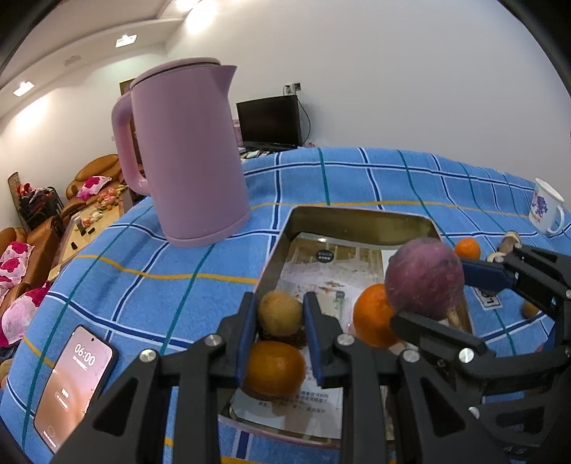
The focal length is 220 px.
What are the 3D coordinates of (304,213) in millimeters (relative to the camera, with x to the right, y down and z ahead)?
(26, -32, 225)

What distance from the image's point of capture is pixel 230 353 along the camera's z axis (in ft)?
0.240

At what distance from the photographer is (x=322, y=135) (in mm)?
1570

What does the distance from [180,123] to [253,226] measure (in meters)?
0.160

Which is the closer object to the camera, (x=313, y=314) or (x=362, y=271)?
(x=313, y=314)

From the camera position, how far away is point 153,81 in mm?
150

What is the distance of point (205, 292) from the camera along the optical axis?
0.196m

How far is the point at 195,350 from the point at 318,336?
49 millimetres

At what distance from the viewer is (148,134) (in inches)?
7.41

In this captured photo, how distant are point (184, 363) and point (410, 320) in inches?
3.95

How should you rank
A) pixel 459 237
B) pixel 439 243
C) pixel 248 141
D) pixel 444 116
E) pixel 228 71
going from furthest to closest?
pixel 248 141, pixel 444 116, pixel 459 237, pixel 228 71, pixel 439 243

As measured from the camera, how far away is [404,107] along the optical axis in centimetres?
101.0

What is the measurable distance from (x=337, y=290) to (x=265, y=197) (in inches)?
8.47

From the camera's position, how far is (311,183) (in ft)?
1.101

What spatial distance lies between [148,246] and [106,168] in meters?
3.575

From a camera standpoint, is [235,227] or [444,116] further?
[444,116]

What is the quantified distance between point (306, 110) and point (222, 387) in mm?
1889

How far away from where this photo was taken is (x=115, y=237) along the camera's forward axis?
25.2 cm

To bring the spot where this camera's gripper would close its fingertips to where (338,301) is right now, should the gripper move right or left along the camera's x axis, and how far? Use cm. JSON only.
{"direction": "right", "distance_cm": 5.0}

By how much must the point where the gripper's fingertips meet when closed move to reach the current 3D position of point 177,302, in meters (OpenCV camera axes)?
(-0.097, 0.021, 0.056)

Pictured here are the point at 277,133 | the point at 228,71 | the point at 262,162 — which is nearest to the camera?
the point at 228,71

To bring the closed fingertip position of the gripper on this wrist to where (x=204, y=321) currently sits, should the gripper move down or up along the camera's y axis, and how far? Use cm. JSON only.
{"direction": "down", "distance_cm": 3.0}

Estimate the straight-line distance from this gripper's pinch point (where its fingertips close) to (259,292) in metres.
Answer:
0.020

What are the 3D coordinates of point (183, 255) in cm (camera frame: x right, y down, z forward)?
(-11.8, 1.4, 25.1)

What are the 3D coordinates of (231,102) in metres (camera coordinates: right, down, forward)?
(-0.551, -1.623, 2.082)

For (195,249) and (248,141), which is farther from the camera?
(248,141)

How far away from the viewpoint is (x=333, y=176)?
33.0cm
